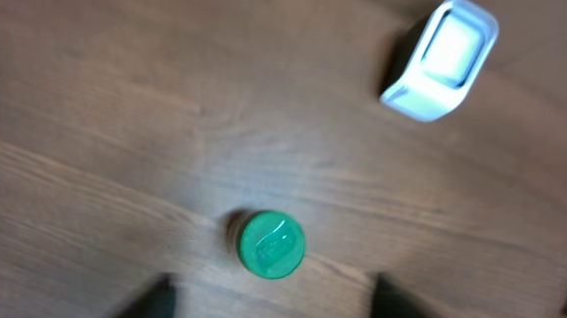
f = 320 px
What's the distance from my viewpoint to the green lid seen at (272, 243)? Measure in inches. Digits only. 12.0
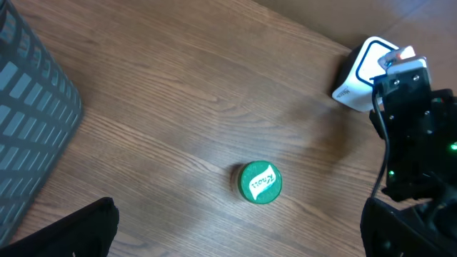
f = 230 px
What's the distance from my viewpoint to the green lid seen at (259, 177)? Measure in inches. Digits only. 13.7
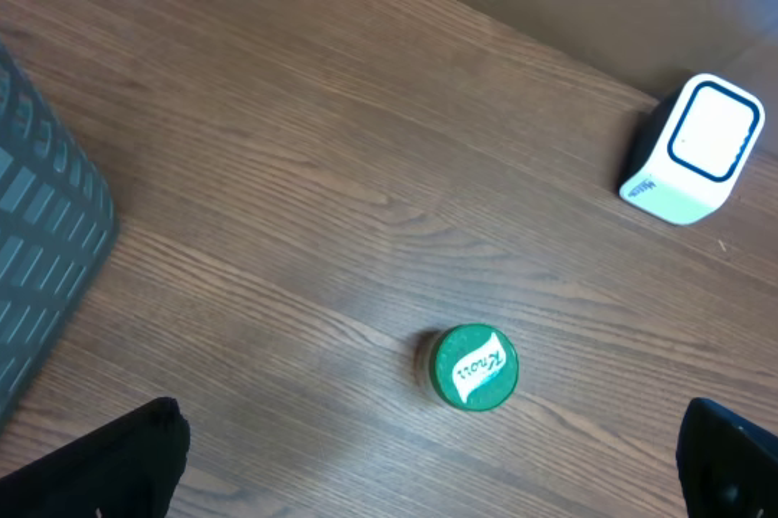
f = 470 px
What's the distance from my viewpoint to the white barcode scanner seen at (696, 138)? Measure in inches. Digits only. 17.7
